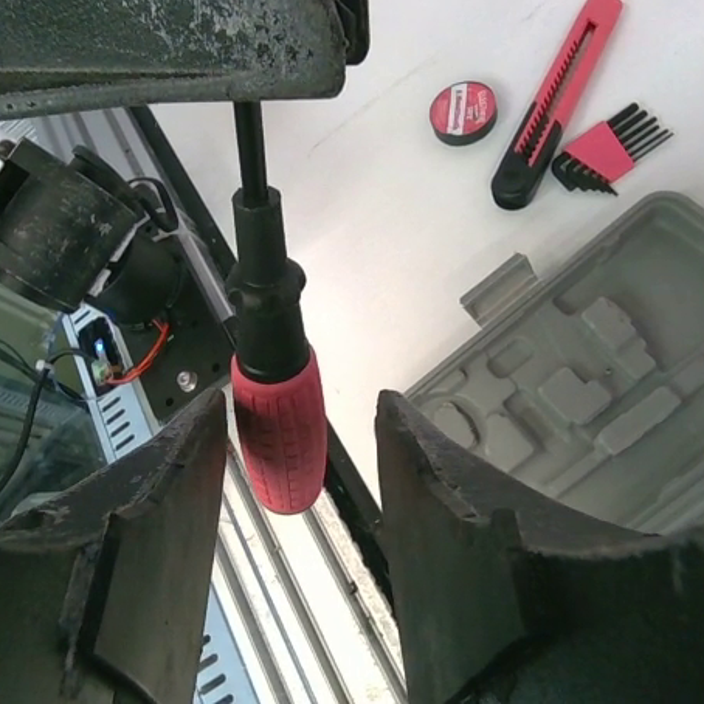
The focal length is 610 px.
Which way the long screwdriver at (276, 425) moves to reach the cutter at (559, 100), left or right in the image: right.
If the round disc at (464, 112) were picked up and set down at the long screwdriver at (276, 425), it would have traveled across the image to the left.
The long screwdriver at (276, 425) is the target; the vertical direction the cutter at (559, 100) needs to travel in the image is down.
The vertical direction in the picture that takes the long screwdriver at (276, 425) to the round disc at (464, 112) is up.
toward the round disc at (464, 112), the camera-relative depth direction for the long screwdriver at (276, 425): farther
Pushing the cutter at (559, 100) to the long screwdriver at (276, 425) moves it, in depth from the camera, closer
